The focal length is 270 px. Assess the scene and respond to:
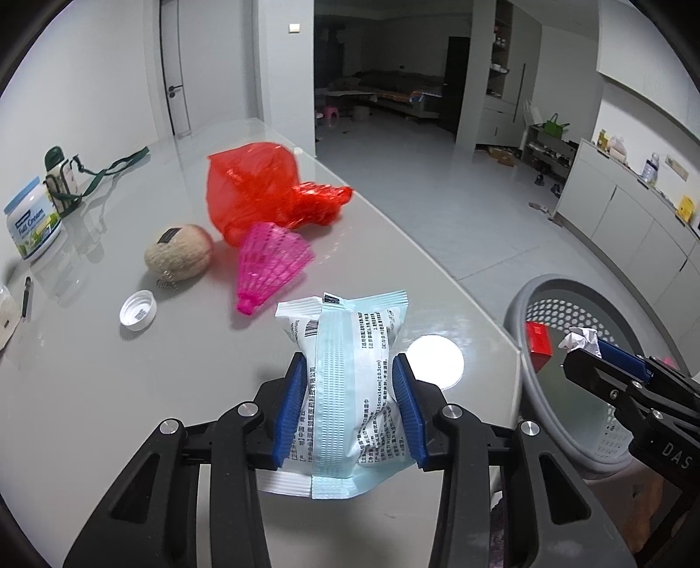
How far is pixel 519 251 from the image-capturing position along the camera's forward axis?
4.837ft

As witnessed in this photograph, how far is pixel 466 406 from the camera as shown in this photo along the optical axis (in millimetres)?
156

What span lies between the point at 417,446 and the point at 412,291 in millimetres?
163

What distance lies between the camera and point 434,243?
1477 mm

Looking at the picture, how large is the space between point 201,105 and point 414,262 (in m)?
2.436

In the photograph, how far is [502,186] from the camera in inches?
85.08

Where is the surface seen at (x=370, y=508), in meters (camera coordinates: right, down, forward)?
(0.011, 0.120, 0.113)

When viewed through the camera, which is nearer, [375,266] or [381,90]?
[375,266]

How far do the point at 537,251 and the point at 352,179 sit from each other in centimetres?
148.3

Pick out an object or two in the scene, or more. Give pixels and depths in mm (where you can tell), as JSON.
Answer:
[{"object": "blue-white packet", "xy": [350, 376], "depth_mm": 103}, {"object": "table", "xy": [110, 393]}]

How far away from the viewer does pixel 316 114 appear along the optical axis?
3.121 m

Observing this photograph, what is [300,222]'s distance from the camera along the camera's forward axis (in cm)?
25.4

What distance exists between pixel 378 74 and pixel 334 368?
6.515 metres

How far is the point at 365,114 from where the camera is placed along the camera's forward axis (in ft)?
11.311

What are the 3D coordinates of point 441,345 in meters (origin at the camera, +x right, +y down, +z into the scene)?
(0.067, 0.039, 0.187)

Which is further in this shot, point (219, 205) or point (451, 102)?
point (451, 102)

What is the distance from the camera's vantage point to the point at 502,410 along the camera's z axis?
5.96 inches

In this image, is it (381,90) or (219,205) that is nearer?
(219,205)
